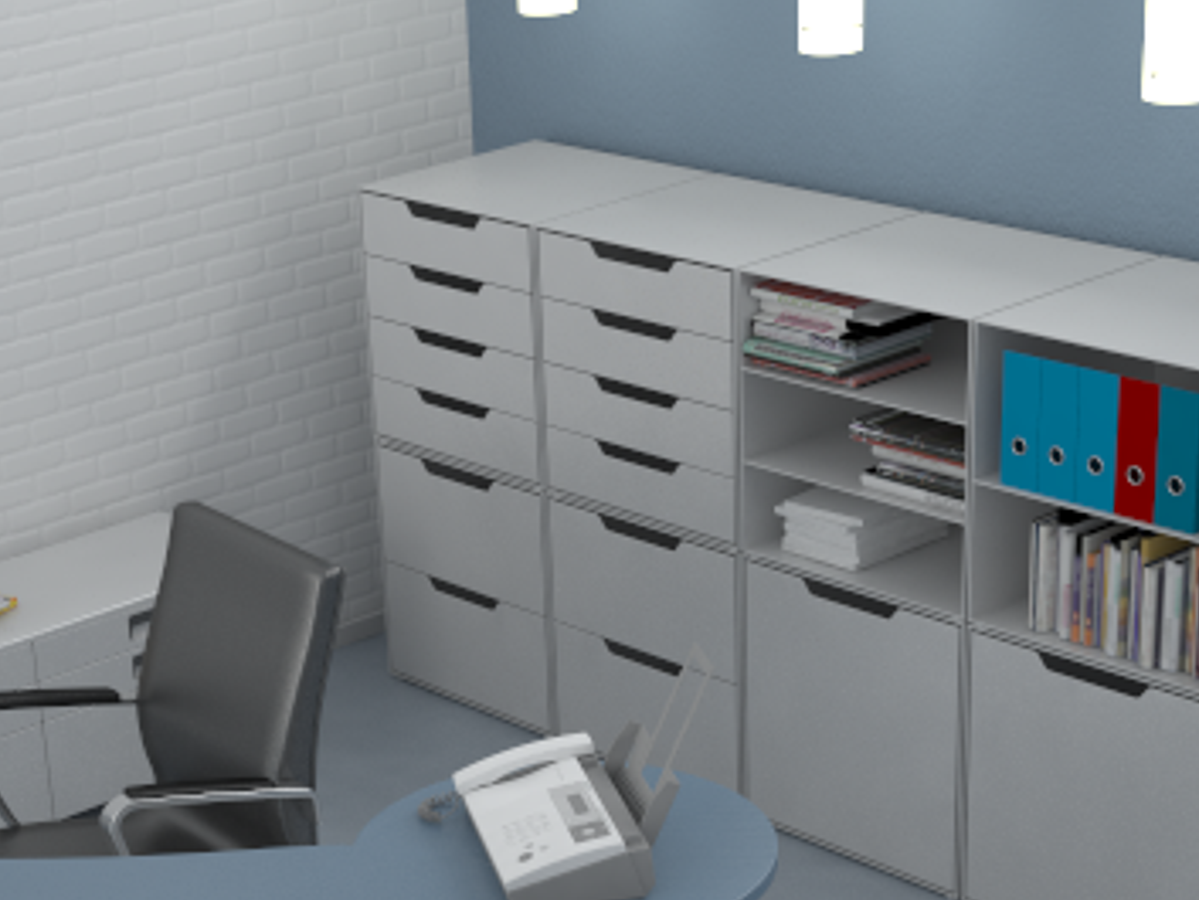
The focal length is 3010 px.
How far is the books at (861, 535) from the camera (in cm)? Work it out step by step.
Edge pixels: (783, 526), (942, 534)
Actual size ≈ 31.2 cm
Size in pixels = √((942 − 783)² + (534 − 526)²) = 159 px
Distance = focal length × actual size / size in pixels = 3010 × 31.2 / 159 = 590.6 cm
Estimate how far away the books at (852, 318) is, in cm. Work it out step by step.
Edge pixels: (752, 302), (932, 320)
Actual size ≈ 34.2 cm
Size in pixels = √((932 − 752)² + (320 − 302)²) = 181 px
Distance = focal length × actual size / size in pixels = 3010 × 34.2 / 181 = 568.7 cm
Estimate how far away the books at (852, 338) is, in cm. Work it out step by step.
Edge pixels: (748, 344), (923, 341)
Actual size ≈ 33.3 cm
Size in pixels = √((923 − 748)² + (344 − 341)²) = 175 px
Distance = focal length × actual size / size in pixels = 3010 × 33.3 / 175 = 572.8 cm
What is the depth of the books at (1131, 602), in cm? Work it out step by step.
Edge pixels: (1133, 541), (1128, 660)
Actual size ≈ 21.0 cm
Size in pixels = √((1133 − 1128)² + (660 − 541)²) = 119 px
Distance = focal length × actual size / size in pixels = 3010 × 21.0 / 119 = 531.2 cm
